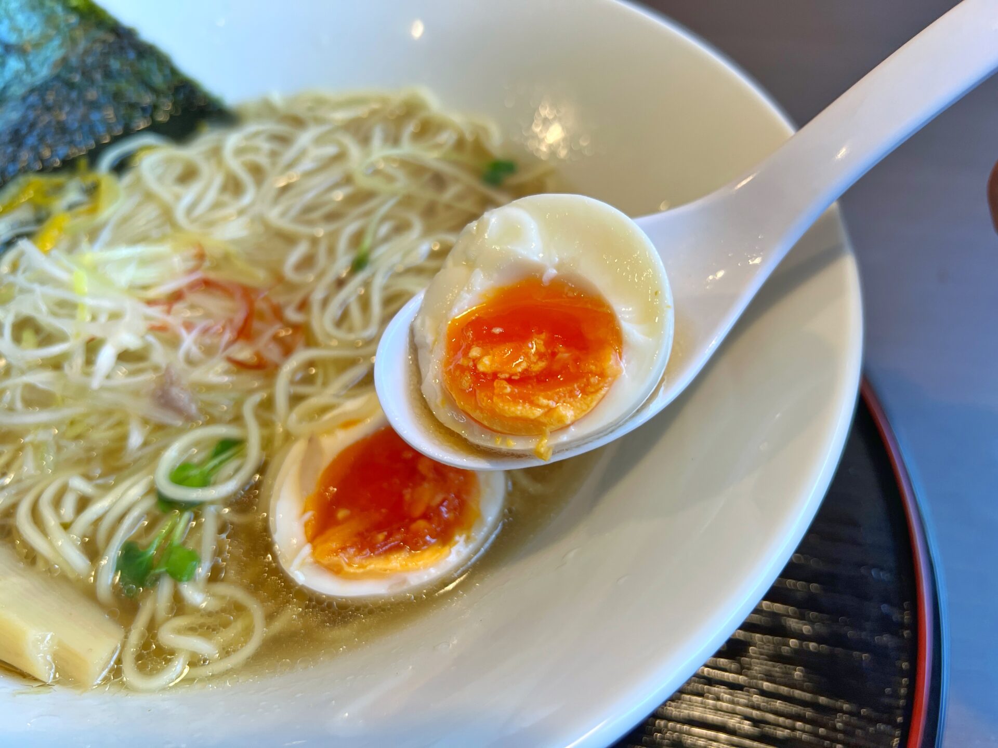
depth of the orange runny yolk at pixel <533, 357>	5 in
the white egg white at pixel <548, 256> z distance from camera	5 in
lens-to-soft-boiled egg half at pixel <544, 324> distance	5 in
